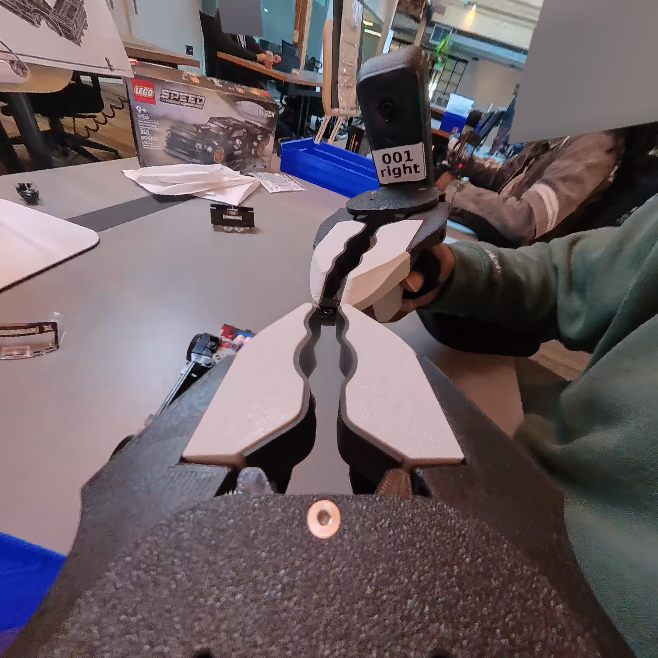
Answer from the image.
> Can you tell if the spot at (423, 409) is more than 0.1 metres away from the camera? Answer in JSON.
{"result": false}
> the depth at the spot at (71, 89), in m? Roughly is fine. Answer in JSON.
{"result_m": 1.60}
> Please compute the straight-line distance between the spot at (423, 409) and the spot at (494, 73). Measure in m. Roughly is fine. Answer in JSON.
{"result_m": 6.69}
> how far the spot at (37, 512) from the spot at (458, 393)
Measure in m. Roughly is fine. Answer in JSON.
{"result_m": 0.24}
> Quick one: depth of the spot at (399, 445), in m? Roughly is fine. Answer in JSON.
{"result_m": 0.07}
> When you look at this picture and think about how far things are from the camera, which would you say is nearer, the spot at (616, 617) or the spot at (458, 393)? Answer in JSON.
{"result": "spot at (458, 393)"}
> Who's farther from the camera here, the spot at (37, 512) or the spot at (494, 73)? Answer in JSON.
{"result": "spot at (494, 73)"}
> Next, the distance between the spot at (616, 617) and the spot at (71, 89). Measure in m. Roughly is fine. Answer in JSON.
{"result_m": 2.66}
